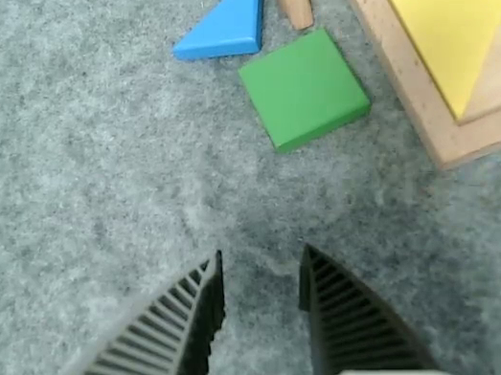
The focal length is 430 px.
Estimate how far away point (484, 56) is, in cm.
13.7
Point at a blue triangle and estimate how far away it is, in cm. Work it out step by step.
Position in the image: (230, 30)
Edge pixels: (214, 9), (256, 52)
Span in pixels = √((256 − 214)² + (52 − 9)²) = 60 px
Actual span ≈ 2.4 cm
Distance from the camera = focal length × actual span / span in pixels = 430 × 2.4 / 60 = 17.2 cm
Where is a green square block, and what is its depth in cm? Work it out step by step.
Position in the image: (305, 90)
Edge pixels: (259, 111), (348, 68)
Span in pixels = √((348 − 259)² + (111 − 68)²) = 99 px
Actual span ≈ 3.4 cm
Distance from the camera = focal length × actual span / span in pixels = 430 × 3.4 / 99 = 14.8 cm
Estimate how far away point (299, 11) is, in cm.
16.3
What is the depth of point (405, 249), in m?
0.138
